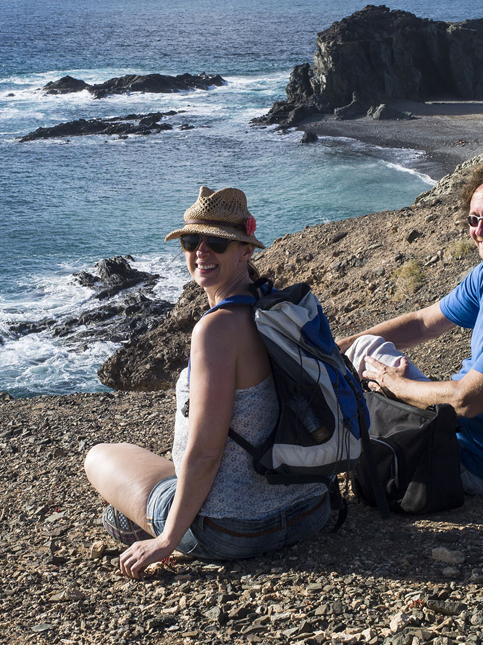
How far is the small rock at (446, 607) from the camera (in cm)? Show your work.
Endpoints: (425, 603), (465, 609)
Real size ≈ 18.8 cm
Apparent size = sqrt((465 - 425)^2 + (609 - 603)^2) = 40 px
Focal length ≈ 810 px
Depth = focal length * real size / apparent size = 810 * 18.8 / 40 = 380.7 cm
